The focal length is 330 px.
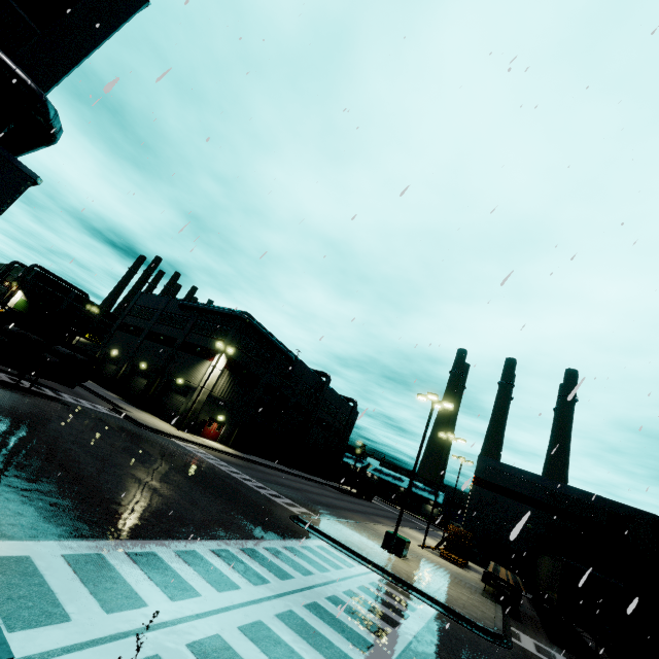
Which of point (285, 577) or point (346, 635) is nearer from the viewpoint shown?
point (346, 635)

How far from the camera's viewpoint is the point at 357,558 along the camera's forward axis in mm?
15977

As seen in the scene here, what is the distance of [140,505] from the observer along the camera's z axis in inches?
418

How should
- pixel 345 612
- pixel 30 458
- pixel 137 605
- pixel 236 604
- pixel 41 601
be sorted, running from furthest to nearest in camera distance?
1. pixel 30 458
2. pixel 345 612
3. pixel 236 604
4. pixel 137 605
5. pixel 41 601

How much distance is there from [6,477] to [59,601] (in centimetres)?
520

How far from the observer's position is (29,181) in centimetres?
415

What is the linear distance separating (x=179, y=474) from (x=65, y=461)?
6.48m

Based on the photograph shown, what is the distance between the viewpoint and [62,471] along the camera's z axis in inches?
414

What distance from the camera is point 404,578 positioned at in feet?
50.3

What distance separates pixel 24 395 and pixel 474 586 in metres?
30.1

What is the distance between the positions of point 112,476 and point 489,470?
38.7 m

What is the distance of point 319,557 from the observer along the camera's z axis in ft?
44.8

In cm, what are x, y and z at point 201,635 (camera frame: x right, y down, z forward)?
(-229, 548, 590)

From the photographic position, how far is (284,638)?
22.7 ft

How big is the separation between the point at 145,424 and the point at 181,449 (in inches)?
183

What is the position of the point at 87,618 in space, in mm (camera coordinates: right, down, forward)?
(-3783, 4506, 5141)

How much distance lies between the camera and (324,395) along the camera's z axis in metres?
54.9

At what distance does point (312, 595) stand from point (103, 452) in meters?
11.1

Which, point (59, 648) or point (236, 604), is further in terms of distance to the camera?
point (236, 604)

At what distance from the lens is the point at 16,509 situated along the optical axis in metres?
7.25

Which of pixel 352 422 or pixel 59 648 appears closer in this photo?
pixel 59 648

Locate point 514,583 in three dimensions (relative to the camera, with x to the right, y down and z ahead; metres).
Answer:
(11.39, 15.65, 20.31)

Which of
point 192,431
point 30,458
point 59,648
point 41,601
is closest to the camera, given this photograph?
point 59,648
